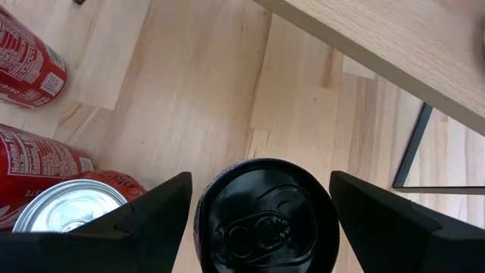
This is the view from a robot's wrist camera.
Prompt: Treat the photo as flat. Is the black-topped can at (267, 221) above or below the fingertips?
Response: below

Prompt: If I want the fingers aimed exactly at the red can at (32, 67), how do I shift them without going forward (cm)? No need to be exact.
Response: left: 18 cm, up: 4 cm

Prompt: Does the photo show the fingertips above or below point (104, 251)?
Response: above

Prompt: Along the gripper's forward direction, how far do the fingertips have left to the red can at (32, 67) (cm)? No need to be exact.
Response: around 11 cm

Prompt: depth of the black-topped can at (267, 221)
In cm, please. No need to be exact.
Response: around 9 cm

